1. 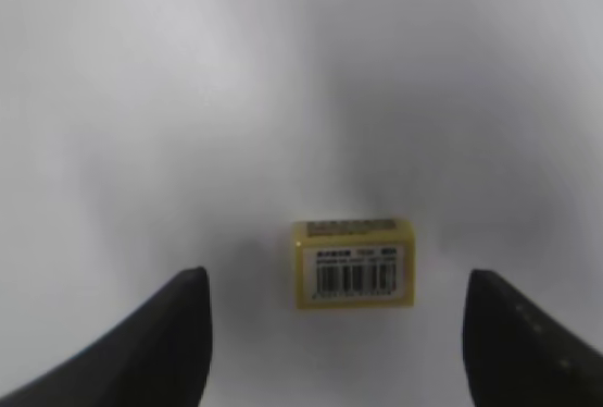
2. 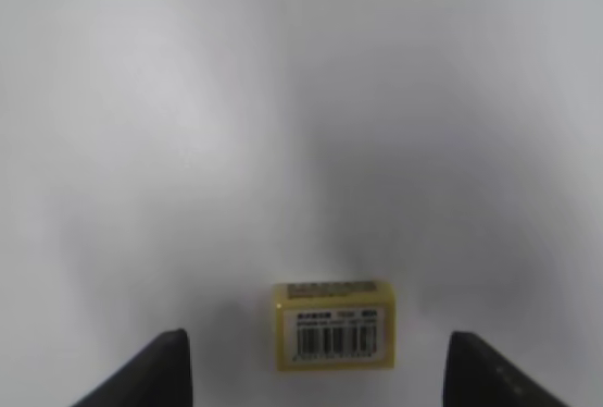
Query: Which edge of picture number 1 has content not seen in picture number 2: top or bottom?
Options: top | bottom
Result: bottom
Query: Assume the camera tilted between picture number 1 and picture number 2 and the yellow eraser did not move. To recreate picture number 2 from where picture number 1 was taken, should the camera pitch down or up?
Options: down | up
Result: up
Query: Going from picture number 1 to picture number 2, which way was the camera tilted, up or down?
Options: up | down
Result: up
